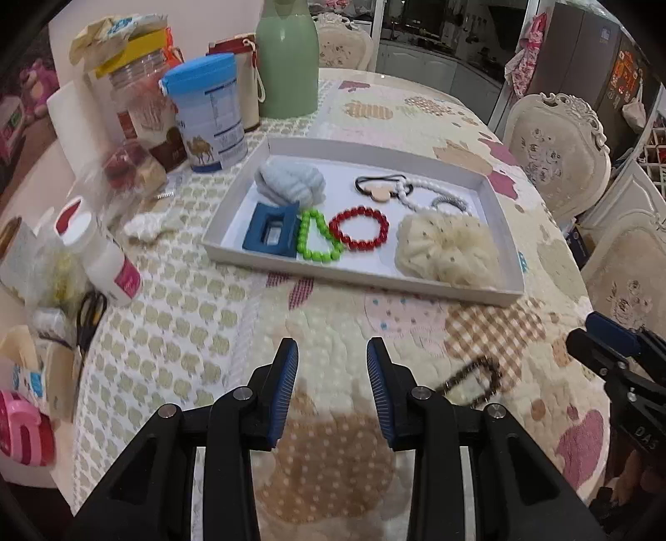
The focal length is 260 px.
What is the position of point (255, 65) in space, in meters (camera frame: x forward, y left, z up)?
(0.285, 0.123, 0.339)

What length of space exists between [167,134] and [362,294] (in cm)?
38.6

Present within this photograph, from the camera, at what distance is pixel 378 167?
0.348 metres

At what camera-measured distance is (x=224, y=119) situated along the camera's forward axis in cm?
27.8

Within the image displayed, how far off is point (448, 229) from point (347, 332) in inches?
5.99

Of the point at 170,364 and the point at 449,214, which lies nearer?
the point at 170,364

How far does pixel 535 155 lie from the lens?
59.5cm

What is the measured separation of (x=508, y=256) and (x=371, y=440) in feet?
0.830

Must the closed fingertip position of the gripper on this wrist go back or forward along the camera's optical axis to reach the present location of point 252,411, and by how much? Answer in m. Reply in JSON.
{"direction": "back", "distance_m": 0.057}

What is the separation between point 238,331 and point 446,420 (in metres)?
0.197

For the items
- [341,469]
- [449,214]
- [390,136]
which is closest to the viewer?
[341,469]

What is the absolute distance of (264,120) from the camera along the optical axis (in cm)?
42.3

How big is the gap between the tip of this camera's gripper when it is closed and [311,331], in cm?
9.4

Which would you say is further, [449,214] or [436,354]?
[449,214]

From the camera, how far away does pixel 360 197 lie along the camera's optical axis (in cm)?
30.9

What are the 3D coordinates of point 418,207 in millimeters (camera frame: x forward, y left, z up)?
(297, -105, 90)

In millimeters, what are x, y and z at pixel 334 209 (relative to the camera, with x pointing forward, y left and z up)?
(295, -1, 82)

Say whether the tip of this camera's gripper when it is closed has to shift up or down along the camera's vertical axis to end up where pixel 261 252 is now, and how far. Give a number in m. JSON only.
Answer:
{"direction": "up", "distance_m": 0.060}

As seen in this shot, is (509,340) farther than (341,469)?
Yes

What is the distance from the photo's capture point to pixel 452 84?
2230 mm

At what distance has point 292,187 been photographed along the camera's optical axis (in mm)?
265

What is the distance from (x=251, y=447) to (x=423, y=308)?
8.22 inches

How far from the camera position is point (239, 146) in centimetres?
33.3

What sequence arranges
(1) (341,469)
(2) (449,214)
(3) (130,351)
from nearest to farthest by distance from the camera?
(1) (341,469) → (3) (130,351) → (2) (449,214)

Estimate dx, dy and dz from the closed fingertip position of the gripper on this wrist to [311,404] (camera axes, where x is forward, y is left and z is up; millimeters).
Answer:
(59, 17, -67)

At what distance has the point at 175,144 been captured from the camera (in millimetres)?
322

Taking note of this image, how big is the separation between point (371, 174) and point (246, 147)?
0.205 m
